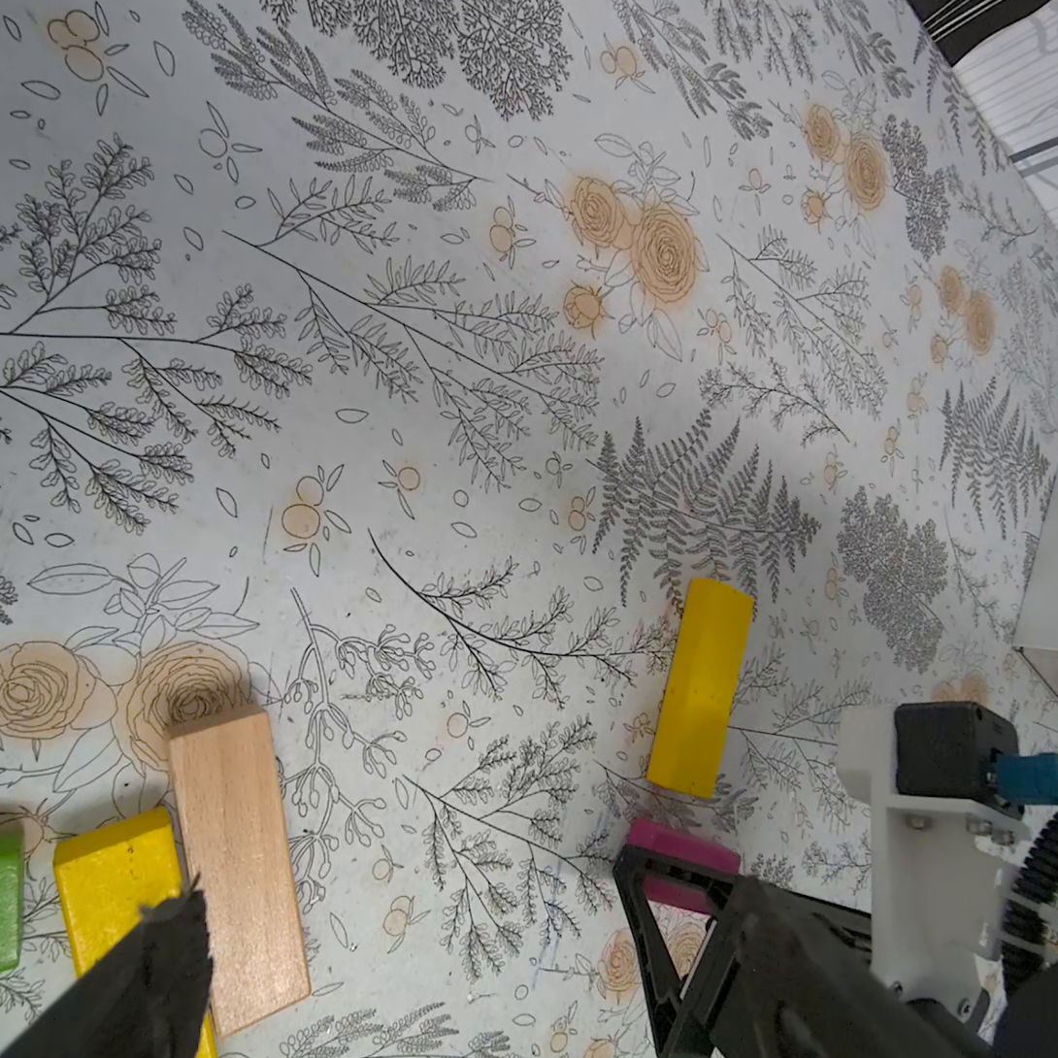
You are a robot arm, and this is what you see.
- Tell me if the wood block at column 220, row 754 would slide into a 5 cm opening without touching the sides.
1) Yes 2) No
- 1
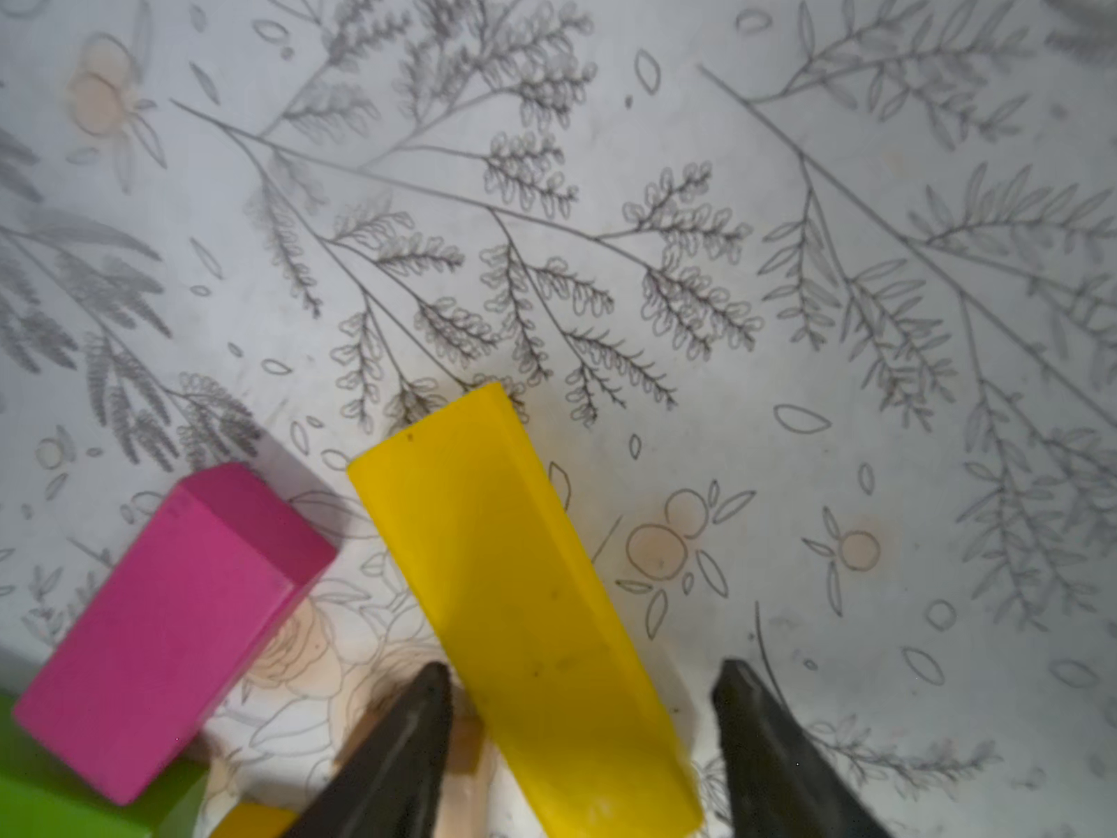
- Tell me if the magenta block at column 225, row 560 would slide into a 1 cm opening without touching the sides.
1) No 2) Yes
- 1
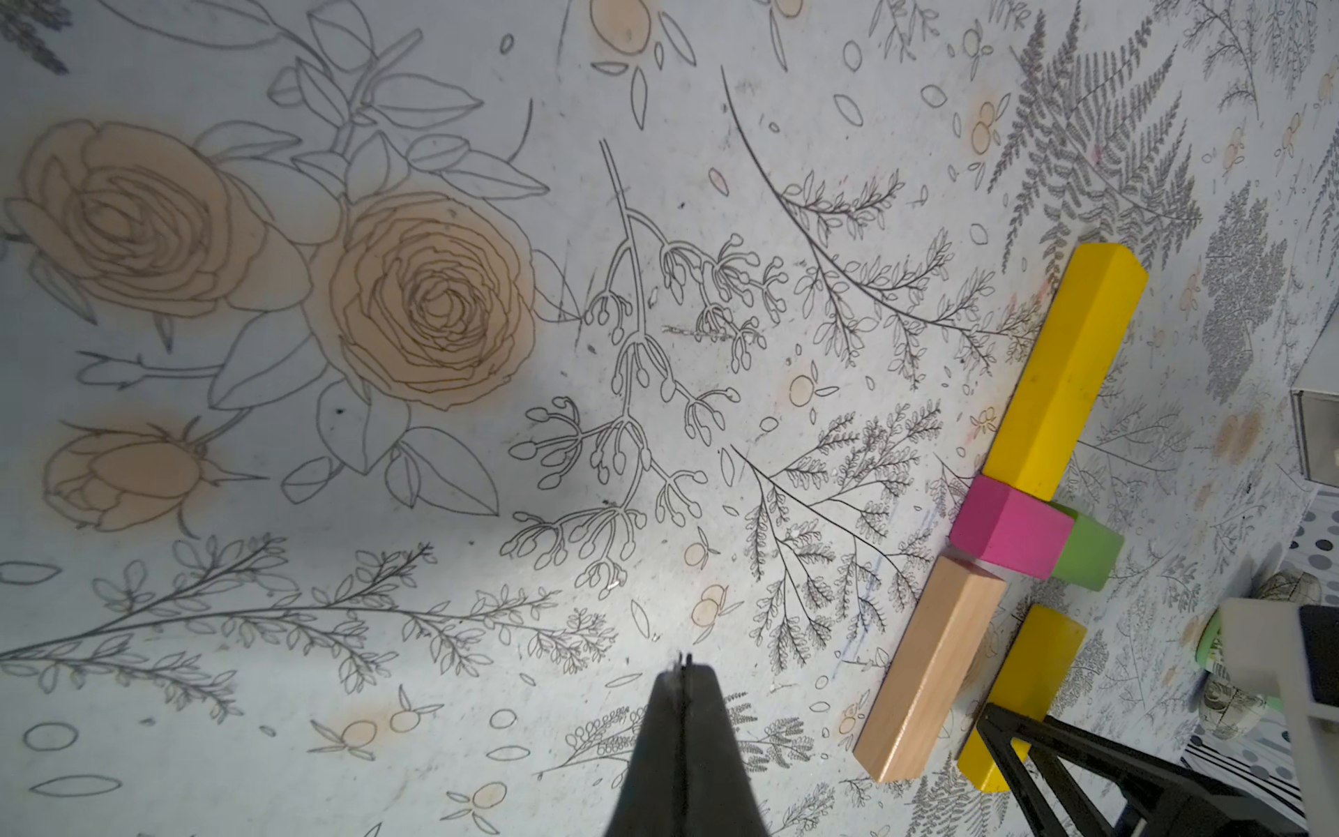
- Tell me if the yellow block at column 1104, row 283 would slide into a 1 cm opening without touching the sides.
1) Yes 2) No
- 2
